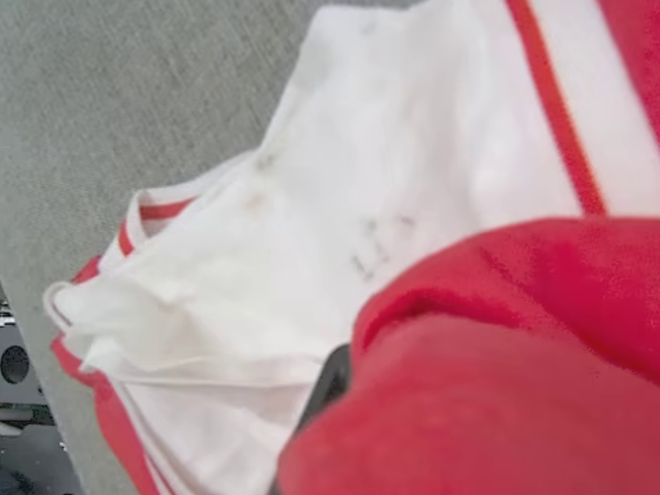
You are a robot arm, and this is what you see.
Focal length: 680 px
The distance between the camera and point [244, 179] comes out to 166 millimetres.
In camera coordinates, point [222, 328] has a depth of 159 millimetres.
The segment joining point [244, 179] and point [222, 328] has a length of 36 millimetres.
Measured from the camera, point [119, 338] is 165 millimetres away.
